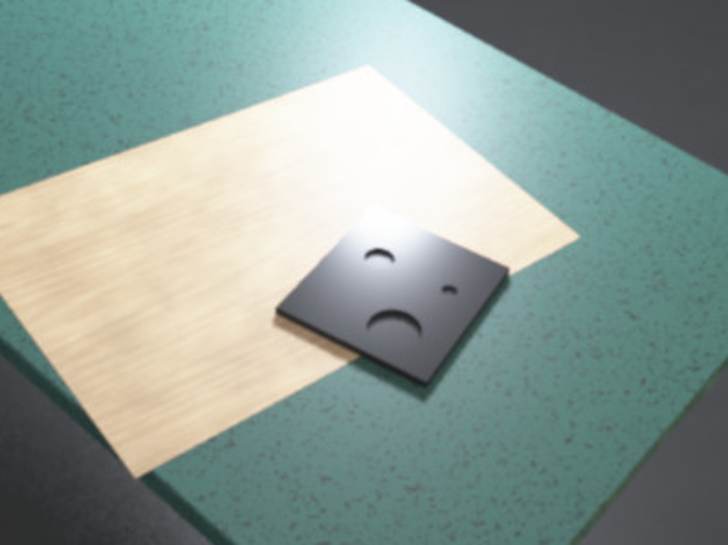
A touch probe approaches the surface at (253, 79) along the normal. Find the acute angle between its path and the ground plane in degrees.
90
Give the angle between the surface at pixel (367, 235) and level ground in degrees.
0
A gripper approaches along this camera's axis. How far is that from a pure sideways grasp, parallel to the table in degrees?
45
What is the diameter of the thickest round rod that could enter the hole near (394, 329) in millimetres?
51
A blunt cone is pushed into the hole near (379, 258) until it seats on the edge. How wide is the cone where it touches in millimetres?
30
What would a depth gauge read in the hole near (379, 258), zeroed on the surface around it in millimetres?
5
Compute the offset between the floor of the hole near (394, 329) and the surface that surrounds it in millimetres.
5
